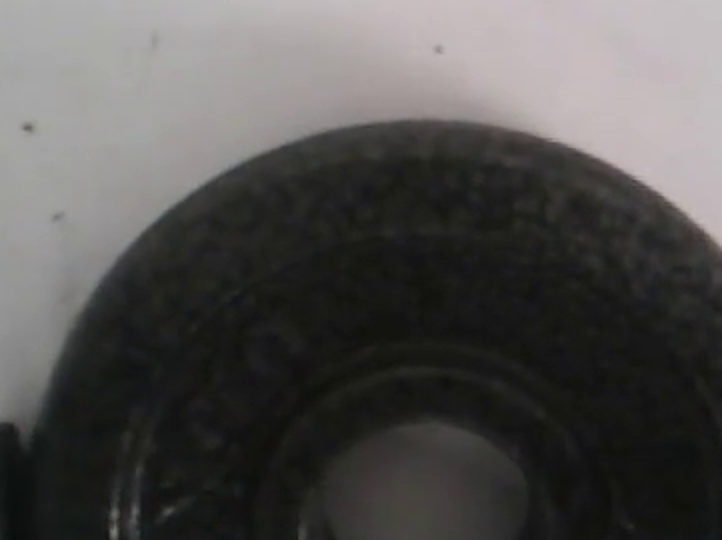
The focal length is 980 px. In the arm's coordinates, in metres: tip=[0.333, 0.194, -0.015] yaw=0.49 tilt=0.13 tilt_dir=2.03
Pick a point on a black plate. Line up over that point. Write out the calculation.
Black plate: at (423, 299)
Spot straight below the gripper: (433, 496)
Offset right in the image ~ -0.003 m
Offset up in the image ~ 0.029 m
Image right, in the arm's axes = (cos(yaw), sin(yaw)) = (cos(0.49), sin(0.49)) = (0.882, 0.471)
Image up, in the arm's axes = (-sin(yaw), cos(yaw)) = (-0.471, 0.882)
Move = offset right * image right + offset up * image up = -0.003 * (0.882, 0.471) + 0.029 * (-0.471, 0.882) = (-0.016, 0.024) m
New position = tip + move = (0.333, 0.194) + (-0.016, 0.024) = (0.317, 0.218) m
Length of the move = sqrt((-0.016)**2 + 0.024**2) = 0.029 m
Already lined up (within 0.02 m)? 0.029 >= 0.02, so no
